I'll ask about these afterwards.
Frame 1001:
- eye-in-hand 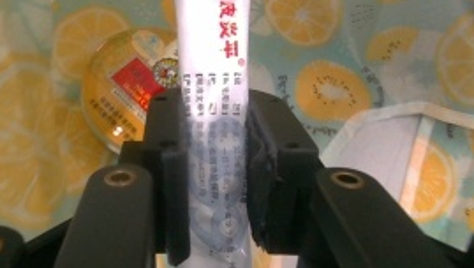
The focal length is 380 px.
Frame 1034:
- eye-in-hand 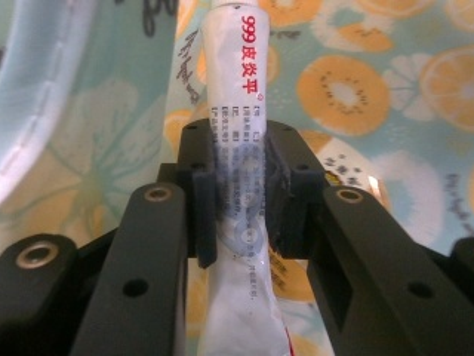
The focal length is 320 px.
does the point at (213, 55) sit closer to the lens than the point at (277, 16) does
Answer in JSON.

{"value": true}

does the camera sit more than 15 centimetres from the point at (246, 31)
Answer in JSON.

{"value": false}

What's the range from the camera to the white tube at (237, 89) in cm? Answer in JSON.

{"value_cm": 8.9}

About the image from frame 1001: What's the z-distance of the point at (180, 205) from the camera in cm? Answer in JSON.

{"value_cm": 8.5}

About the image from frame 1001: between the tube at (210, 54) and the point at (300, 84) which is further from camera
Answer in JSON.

{"value": "point at (300, 84)"}

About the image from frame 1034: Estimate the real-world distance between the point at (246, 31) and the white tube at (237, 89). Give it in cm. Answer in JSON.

{"value_cm": 1.5}

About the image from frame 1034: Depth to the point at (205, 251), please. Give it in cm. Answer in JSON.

{"value_cm": 8.8}

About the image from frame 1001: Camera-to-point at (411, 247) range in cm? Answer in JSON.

{"value_cm": 6.5}

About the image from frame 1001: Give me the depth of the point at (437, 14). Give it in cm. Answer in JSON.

{"value_cm": 22.6}

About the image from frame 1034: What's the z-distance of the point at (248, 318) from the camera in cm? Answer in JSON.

{"value_cm": 9.1}

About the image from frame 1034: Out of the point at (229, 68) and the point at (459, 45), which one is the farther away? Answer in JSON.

{"value": "point at (459, 45)"}

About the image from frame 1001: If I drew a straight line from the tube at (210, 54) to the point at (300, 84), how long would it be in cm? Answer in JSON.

{"value_cm": 15.5}

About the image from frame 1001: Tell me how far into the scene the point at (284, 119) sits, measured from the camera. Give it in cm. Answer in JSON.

{"value_cm": 9.9}

